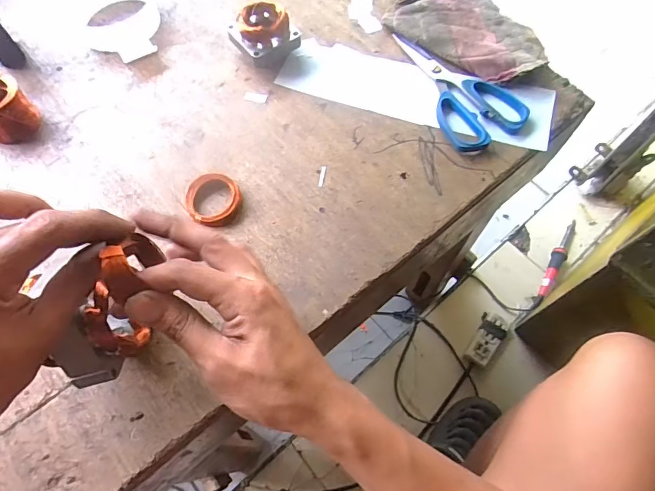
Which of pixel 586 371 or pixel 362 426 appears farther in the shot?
pixel 586 371

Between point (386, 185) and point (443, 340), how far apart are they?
52.7 cm

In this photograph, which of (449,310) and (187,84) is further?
(449,310)

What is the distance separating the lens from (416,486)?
25.5cm

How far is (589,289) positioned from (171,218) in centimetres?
62.6

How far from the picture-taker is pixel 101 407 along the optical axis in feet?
1.078

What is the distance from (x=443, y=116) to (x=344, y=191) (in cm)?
13.6

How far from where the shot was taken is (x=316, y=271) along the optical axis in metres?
0.378

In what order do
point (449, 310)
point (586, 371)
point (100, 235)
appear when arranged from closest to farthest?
1. point (100, 235)
2. point (586, 371)
3. point (449, 310)

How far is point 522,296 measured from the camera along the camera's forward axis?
0.892 meters

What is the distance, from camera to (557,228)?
0.971 m

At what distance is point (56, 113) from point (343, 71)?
0.308 m

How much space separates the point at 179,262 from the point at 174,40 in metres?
0.367

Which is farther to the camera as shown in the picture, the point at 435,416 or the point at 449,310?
the point at 449,310

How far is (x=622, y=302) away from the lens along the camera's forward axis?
1.958 ft

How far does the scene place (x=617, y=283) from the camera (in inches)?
23.35

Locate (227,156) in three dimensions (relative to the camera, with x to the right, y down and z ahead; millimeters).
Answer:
(-100, -90, 432)

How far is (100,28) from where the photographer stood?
20.01 inches

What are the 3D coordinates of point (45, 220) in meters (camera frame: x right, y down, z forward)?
(-0.137, -0.012, 0.211)

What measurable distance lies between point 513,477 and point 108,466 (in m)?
0.337

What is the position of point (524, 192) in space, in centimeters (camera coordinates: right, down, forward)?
(53.7, -14.6, 116.2)

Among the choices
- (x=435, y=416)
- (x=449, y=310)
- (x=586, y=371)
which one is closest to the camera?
(x=586, y=371)

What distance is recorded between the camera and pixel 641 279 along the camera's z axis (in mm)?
525
